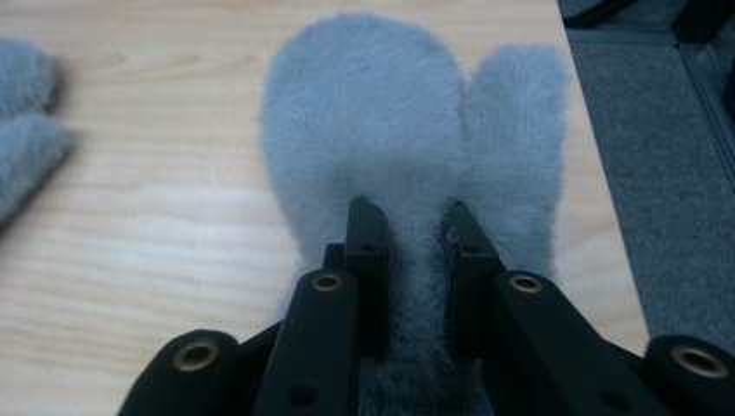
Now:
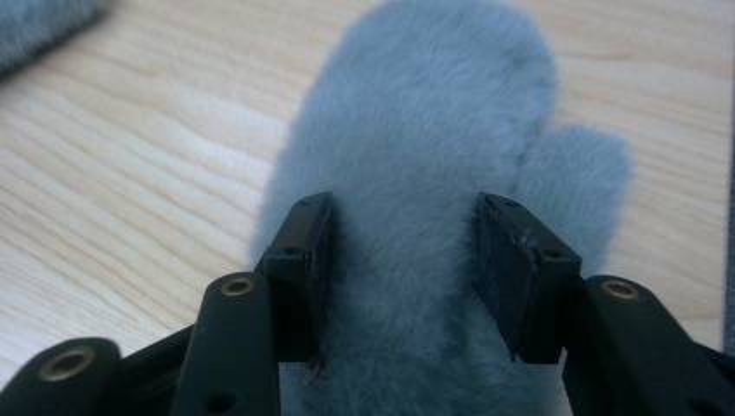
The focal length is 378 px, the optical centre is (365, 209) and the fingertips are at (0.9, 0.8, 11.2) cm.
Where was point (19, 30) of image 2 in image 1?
[8, 186]
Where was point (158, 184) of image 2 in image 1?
[180, 273]
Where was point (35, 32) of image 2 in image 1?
[21, 183]
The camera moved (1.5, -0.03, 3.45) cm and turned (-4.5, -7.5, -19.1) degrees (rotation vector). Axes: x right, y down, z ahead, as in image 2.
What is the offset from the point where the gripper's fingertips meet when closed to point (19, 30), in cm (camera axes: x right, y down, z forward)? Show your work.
Match in image 1: (8, 186)
Lens distortion: small
Corrected for the turn = (8, 186) rotated by (4.5, 7.5, 19.1) degrees = (114, 62)
Shift in x = 114 − 19 = 95 px
Pixels from centre = 114 − 365 = -251 px
Depth = (focal length × move right − pixels from centre × move ahead) / shift = (378 × 1.5 − (-251) × 3.45) / 95 = (567 − (-865.95)) / 95 = 1432.95 / 95 = 15.1 cm
Right of the camera = (x − centre x) × depth / focal length = (19 − 365) × 15.1 / 378 = -13.8 cm
Down from the camera = (y − centre y) × depth / focal length = (30 − 209) × 15.1 / 378 = -7.2 cm
Offset = (right, down, depth) − fingertips = (-13.8, -7.2, 15.1) − (0.9, 0.8, 11.2) = (-14.7, -8.0, 3.9) cm
Would the fingertips close on that exact spot? no
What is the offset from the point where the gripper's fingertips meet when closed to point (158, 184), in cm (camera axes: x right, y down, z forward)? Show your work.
Match in image 1: (180, 273)
Lens distortion: small
Corrected for the turn = (180, 273) rotated by (4.5, 7.5, 19.1) degrees = (233, 188)
Shift in x = 233 − 158 = 75 px
Pixels from centre = 233 − 365 = -132 px
Depth = (focal length × move right − pixels from centre × move ahead) / shift = (378 × 1.5 − (-132) × 3.45) / 75 = (567 − (-455.4)) / 75 = 1022.4 / 75 = 13.6 cm
Right of the camera = (x − centre x) × depth / focal length = (158 − 365) × 13.6 / 378 = -7.4 cm
Down from the camera = (y − centre y) × depth / focal length = (184 − 209) × 13.6 / 378 = -0.9 cm
Offset = (right, down, depth) − fingertips = (-7.4, -0.9, 13.6) − (0.9, 0.8, 11.2) = (-8.3, -1.7, 2.4) cm
Would the fingertips close on that exact spot? no
